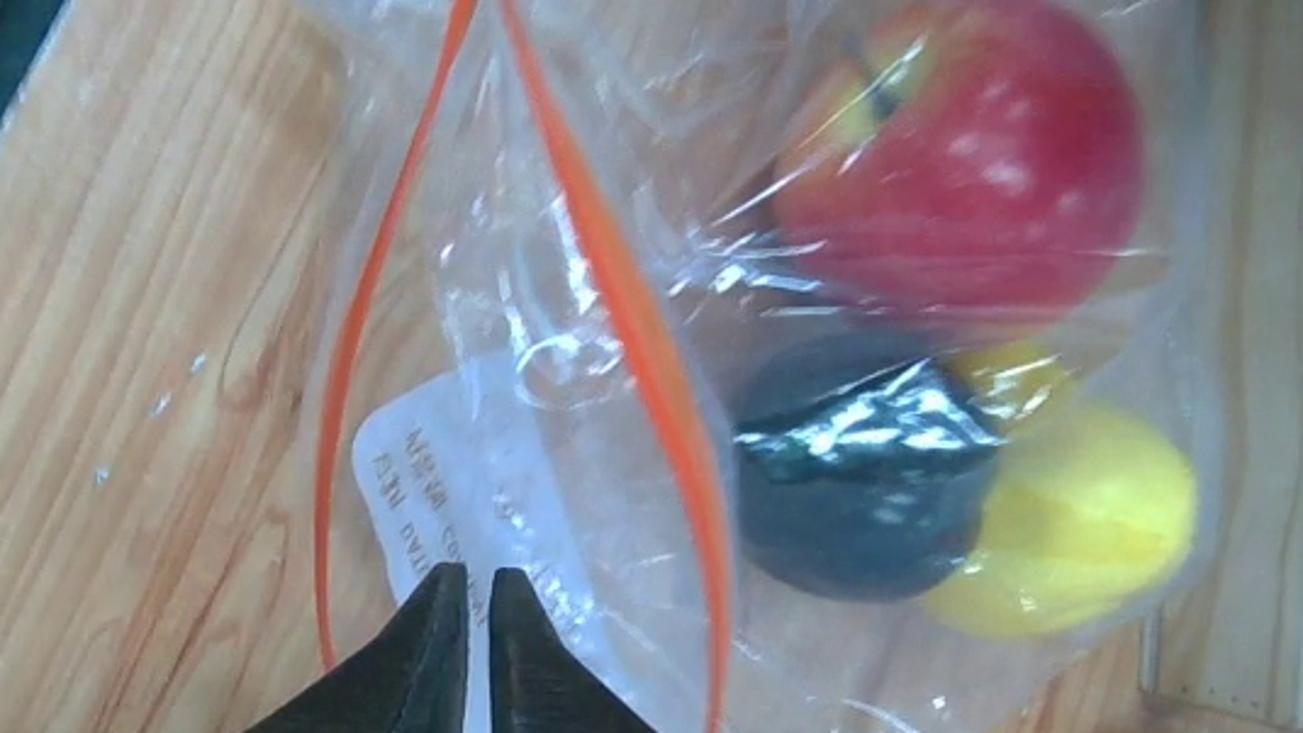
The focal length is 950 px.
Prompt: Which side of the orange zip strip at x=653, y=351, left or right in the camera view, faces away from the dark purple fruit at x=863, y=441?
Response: left

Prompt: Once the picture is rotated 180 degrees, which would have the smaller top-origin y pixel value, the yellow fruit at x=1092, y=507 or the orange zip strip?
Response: the yellow fruit

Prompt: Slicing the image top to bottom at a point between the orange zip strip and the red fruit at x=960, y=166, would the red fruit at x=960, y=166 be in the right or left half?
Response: right

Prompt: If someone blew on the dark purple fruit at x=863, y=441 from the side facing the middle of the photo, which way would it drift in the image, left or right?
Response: right

